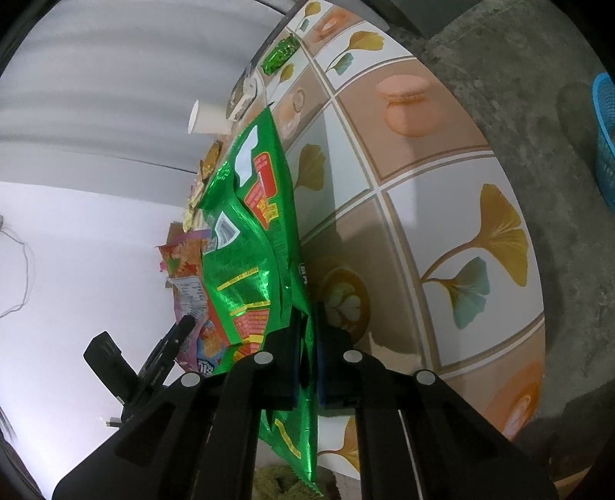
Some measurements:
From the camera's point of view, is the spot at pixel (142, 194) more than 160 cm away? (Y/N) N
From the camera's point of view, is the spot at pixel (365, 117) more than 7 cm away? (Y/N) Y
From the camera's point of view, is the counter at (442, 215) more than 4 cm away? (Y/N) Y
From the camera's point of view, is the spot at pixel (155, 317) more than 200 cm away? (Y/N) N
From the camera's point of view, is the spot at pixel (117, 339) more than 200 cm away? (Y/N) N
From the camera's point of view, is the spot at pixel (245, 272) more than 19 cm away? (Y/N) N
